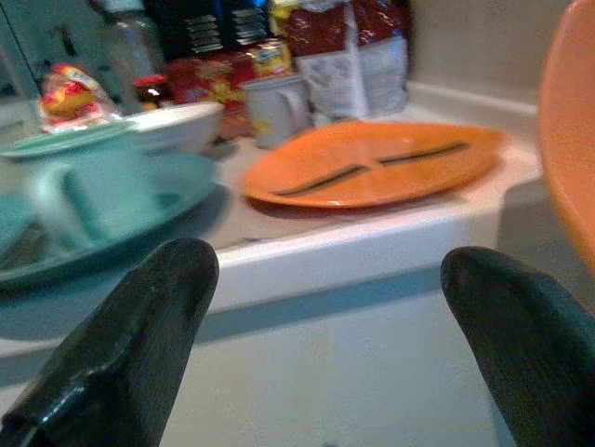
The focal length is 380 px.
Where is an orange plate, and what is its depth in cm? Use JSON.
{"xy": [321, 153], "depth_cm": 38.7}
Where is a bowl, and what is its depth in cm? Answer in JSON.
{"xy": [184, 128], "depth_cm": 38.9}
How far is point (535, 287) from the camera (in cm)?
7.0
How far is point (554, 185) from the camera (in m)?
0.16
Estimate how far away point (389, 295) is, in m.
0.28
